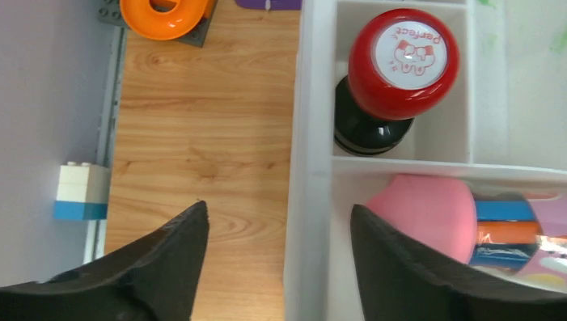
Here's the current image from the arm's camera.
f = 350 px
**Question:** Am I right that the surface at (6,277) is closer to the camera than the surface at (113,36), or not?
**Answer:** Yes.

**Question:** the depth at the surface at (243,41)? (Unit: metres) Tell me briefly.
**Answer:** 0.41 metres from the camera.

**Question:** Compute the depth of the surface at (263,167) in camera coordinates. (Unit: metres) Tell me briefly.
**Answer:** Looks like 0.39 metres.

**Question:** Could you check if the surface at (284,118) is closer to the camera than 0.23 metres?
**Answer:** No.

**Question:** The surface at (4,280): less than 0.1 metres from camera?
**Answer:** No.

**Question:** The surface at (277,194) is how far from the camera? (Unit: metres) Tell me briefly.
**Answer:** About 0.38 metres from the camera.

